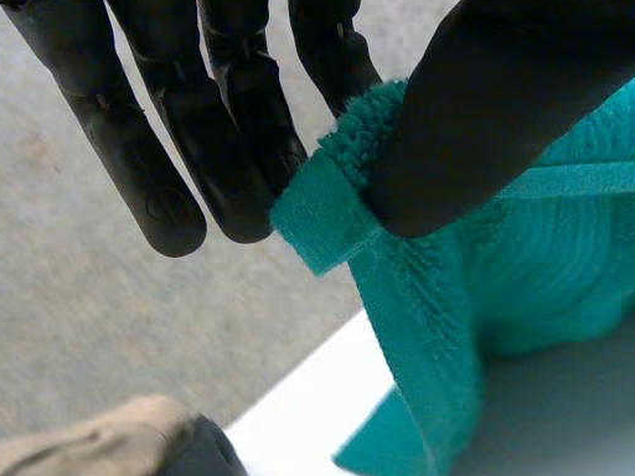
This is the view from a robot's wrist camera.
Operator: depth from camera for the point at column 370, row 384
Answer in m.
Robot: 0.464 m.
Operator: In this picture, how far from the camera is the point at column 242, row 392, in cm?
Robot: 61.8 cm.
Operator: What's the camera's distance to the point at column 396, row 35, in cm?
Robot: 69.6 cm.
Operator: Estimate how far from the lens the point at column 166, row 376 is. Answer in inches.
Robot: 23.3 in.
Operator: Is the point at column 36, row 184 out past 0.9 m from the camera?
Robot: No.
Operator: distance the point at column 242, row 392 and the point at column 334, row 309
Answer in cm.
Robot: 16.1 cm.
